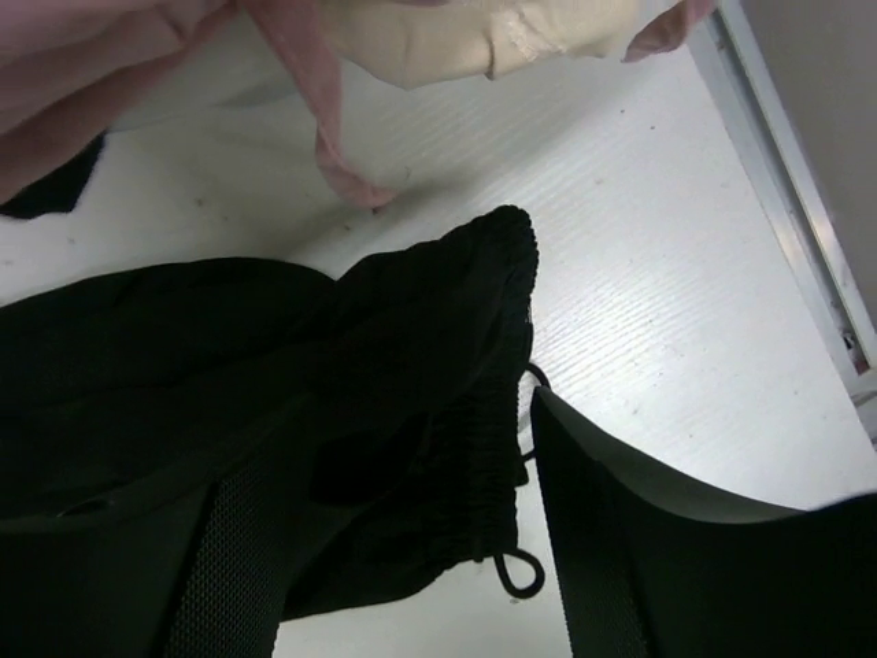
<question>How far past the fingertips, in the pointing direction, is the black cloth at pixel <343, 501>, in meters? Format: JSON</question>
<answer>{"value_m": 0.012}</answer>
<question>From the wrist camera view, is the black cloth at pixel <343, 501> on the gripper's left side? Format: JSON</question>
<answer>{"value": true}</answer>
